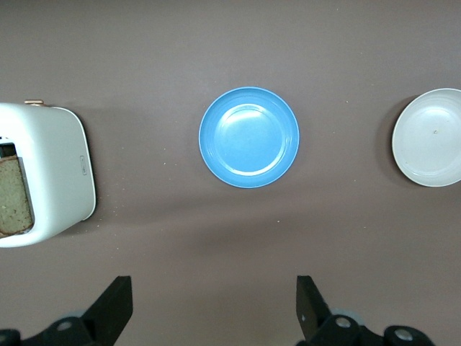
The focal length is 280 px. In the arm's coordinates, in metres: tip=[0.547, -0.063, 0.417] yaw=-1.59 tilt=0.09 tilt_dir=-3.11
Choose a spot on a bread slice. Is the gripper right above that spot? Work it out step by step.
Bread slice: pixel (16, 221)
Going straight down, the gripper lands at: (226, 170)
Error right in the image ~ -0.300 m
Error up in the image ~ -0.039 m
Image right, in the arm's axes = (cos(yaw), sin(yaw)) = (cos(-1.59), sin(-1.59)) = (-0.019, -1.000)
Image up, in the arm's axes = (-sin(yaw), cos(yaw)) = (1.000, -0.019)
Move = error right * image right + error up * image up = -0.300 * (-0.019, -1.000) + (-0.039) * (1.000, -0.019) = (-0.033, 0.301) m
New position = tip + move = (0.547, -0.063) + (-0.033, 0.301) = (0.514, 0.238) m
Distance to move = sqrt((-0.033)**2 + 0.301**2) = 0.303 m
Lined up (within 0.02 m)? 0.303 >= 0.02, so no
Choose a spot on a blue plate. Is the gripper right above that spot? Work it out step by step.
Blue plate: pixel (248, 133)
Going straight down, the gripper lands at: (226, 170)
Error right in the image ~ 0.047 m
Error up in the image ~ 0.072 m
Image right, in the arm's axes = (cos(yaw), sin(yaw)) = (cos(-1.59), sin(-1.59)) = (-0.019, -1.000)
Image up, in the arm's axes = (-sin(yaw), cos(yaw)) = (1.000, -0.019)
Move = error right * image right + error up * image up = 0.047 * (-0.019, -1.000) + 0.072 * (1.000, -0.019) = (0.071, -0.048) m
New position = tip + move = (0.547, -0.063) + (0.071, -0.048) = (0.618, -0.111) m
Distance to move = sqrt(0.071**2 + (-0.048)**2) = 0.086 m
Lined up (within 0.02 m)? 0.086 >= 0.02, so no
